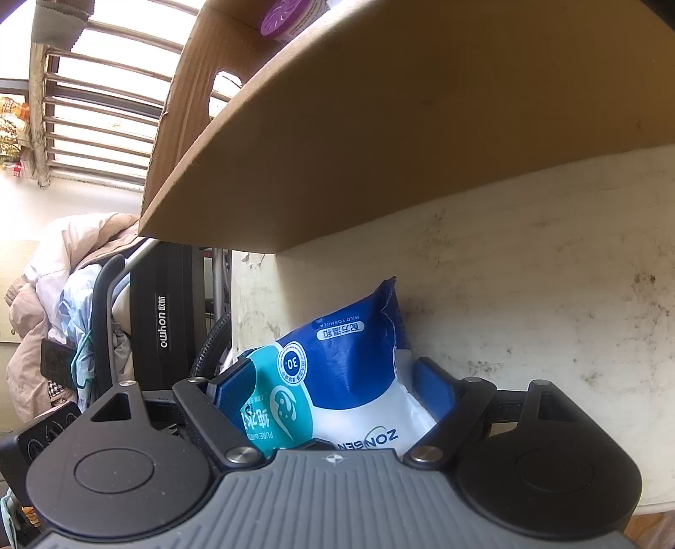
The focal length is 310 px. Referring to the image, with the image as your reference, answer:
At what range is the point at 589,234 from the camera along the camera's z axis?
101 mm

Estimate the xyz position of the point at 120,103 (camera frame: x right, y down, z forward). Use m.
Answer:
(-0.644, -0.551, 0.652)

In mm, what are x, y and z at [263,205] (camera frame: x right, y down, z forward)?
(-37, -42, 150)

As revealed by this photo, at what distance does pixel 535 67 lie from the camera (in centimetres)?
5.7

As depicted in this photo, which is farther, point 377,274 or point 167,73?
point 167,73

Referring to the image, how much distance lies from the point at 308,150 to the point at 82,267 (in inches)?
22.08

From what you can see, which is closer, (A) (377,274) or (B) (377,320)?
(B) (377,320)

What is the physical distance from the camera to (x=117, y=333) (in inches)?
16.11

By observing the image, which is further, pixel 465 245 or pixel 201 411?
pixel 465 245

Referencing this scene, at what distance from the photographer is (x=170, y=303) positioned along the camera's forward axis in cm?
47.2

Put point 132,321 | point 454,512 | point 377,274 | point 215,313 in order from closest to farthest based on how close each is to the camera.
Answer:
point 454,512, point 377,274, point 132,321, point 215,313

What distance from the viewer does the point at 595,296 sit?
9.8 cm

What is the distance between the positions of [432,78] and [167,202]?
0.411 feet

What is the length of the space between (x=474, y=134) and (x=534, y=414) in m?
0.091

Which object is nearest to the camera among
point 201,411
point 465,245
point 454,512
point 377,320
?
point 454,512

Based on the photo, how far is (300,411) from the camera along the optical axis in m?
0.110

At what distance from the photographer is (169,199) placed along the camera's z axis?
0.130 meters

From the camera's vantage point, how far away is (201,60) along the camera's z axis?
8.12 inches

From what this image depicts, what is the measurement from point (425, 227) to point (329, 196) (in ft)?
0.172

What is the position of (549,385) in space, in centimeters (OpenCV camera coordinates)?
(6.6, 3.0, 7.9)

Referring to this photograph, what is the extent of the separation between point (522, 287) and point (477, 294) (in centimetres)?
2.2

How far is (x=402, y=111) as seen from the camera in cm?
8.4

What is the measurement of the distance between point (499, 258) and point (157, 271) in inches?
19.61
